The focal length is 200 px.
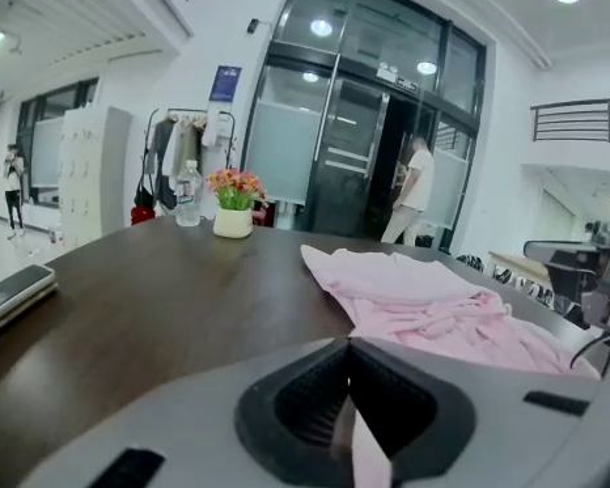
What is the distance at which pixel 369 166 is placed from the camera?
8.233 ft

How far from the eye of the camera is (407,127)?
243.0 centimetres

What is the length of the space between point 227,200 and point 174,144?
174.5 centimetres

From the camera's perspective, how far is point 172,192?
2.053 meters

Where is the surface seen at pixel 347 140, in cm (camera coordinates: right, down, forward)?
(53.5, -140.0, 243.4)

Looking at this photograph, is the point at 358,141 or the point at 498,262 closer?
the point at 498,262

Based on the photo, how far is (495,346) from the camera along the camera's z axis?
18.4 centimetres

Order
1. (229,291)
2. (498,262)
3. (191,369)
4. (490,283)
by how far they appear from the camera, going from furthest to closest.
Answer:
(498,262) > (490,283) > (229,291) > (191,369)

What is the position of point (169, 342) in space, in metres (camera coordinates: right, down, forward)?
(-0.154, 0.108, 0.196)

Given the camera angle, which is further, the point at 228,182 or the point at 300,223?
the point at 300,223

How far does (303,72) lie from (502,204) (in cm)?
391.0

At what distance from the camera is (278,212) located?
2.797 m

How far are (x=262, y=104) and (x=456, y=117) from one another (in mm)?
2916

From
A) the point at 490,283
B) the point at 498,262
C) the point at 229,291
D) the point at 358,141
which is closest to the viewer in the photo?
the point at 229,291

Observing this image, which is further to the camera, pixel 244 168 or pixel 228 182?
pixel 244 168

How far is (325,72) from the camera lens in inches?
83.74

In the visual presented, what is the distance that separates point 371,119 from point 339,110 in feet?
1.485

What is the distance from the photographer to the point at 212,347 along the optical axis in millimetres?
203

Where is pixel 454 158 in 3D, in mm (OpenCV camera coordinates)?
(2429, -1438, 2534)

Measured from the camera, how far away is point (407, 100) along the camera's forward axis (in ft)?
7.224

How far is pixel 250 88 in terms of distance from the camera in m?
1.988

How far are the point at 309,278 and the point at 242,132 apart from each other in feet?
8.063

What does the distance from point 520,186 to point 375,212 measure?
3.044 meters
